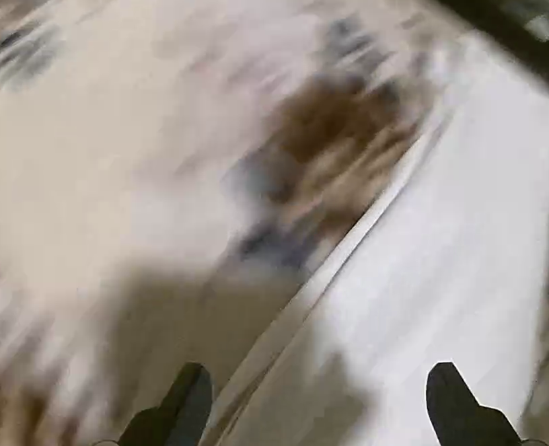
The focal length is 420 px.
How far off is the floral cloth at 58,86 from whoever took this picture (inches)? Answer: Its depth is about 9.3 in.
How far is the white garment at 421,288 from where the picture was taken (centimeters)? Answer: Somewhere near 26.6 cm.
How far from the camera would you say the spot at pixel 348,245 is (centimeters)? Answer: Estimated at 25.8 cm.
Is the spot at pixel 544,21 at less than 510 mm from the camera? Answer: Yes
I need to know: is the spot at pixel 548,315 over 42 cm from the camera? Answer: No
